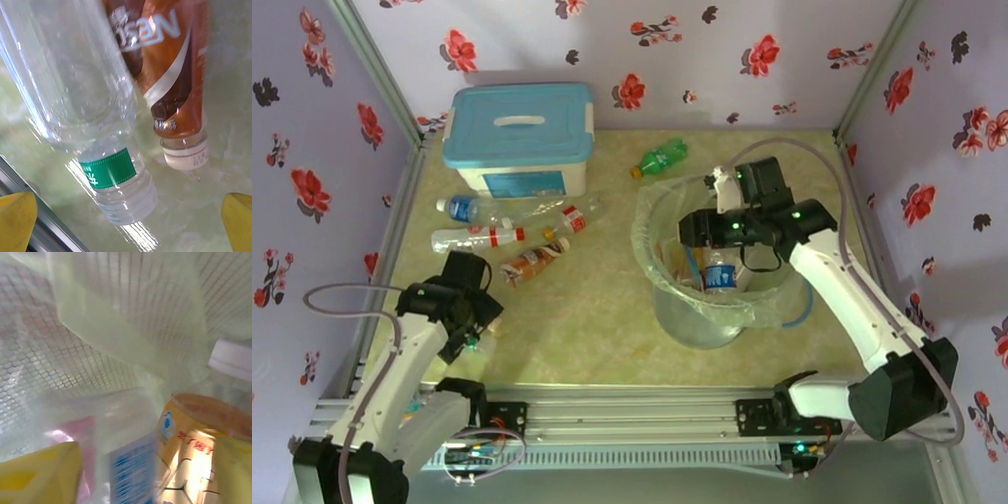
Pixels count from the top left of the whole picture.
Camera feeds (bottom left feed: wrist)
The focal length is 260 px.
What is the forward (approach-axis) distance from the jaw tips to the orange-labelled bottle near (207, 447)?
0.025 m
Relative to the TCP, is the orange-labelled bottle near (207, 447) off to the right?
yes
